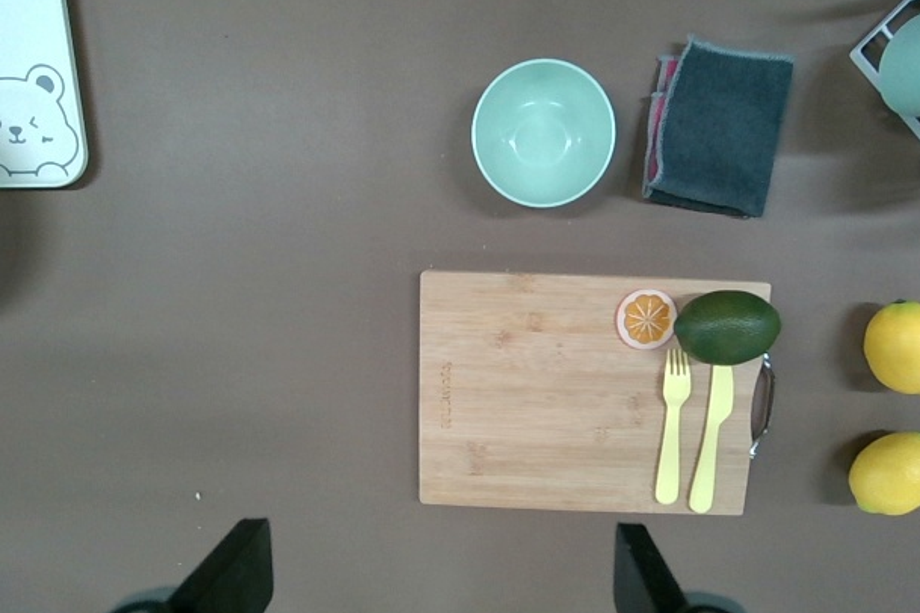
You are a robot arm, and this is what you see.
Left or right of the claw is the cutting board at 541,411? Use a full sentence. To line up with the cutting board at 541,411, the gripper must shift right.
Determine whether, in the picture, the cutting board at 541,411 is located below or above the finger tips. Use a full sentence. In the picture, the cutting board at 541,411 is above the finger tips.
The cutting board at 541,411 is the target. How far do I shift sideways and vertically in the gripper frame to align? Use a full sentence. The alignment correction needed for the cutting board at 541,411 in the end effector's frame is 2.7 in right and 2.8 in down.
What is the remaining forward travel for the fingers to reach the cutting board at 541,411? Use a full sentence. Along the tool axis, the cutting board at 541,411 sits beyond the tool tip by 15.8 in.
